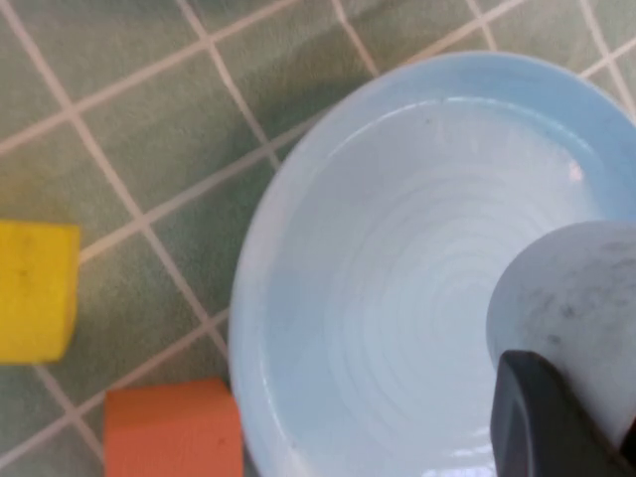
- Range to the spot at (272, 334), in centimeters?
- 21.4 centimeters
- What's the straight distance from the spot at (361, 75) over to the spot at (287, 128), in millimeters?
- 36 millimeters
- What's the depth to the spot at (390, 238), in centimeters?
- 23.0 centimeters
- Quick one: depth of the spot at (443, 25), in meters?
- 0.243 meters
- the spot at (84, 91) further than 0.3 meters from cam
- Nope
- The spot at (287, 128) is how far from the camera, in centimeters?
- 22.5 centimeters
